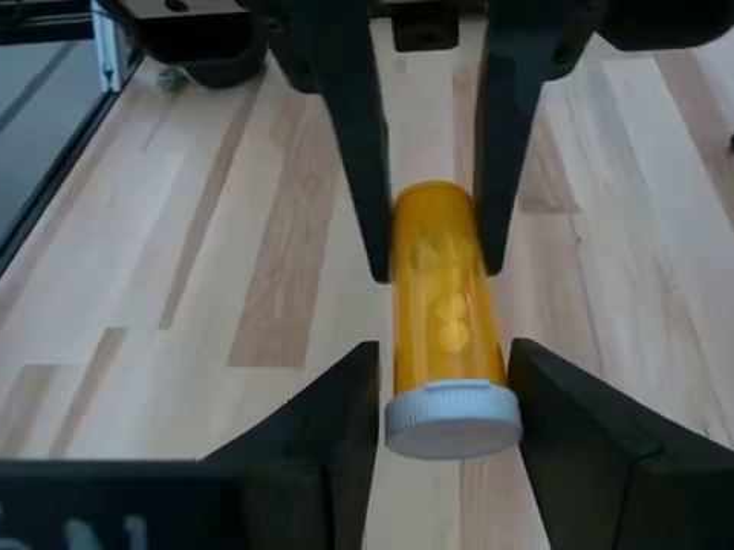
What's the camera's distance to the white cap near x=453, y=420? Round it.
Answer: 3 inches
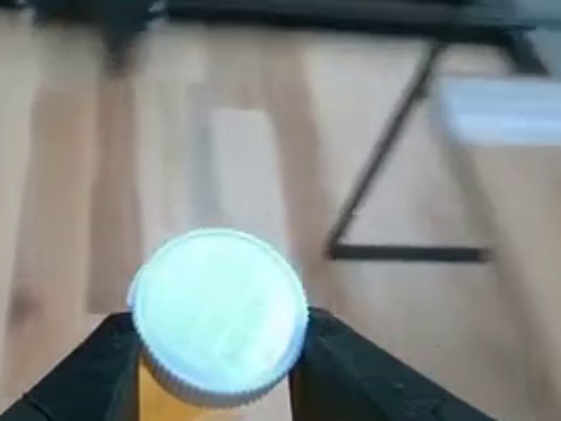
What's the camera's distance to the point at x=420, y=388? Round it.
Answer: 3 inches
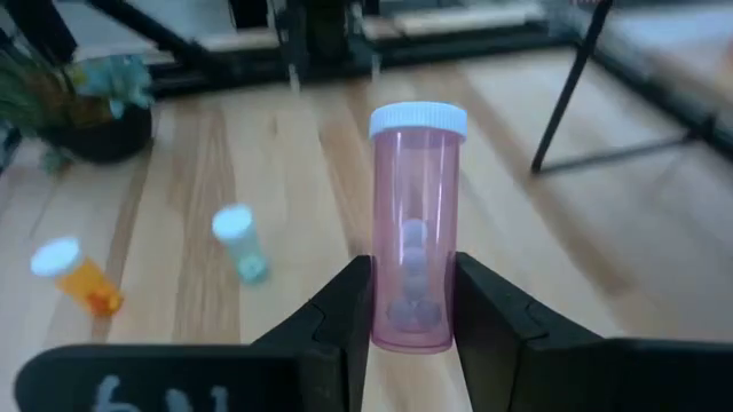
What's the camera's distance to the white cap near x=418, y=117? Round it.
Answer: 4 inches
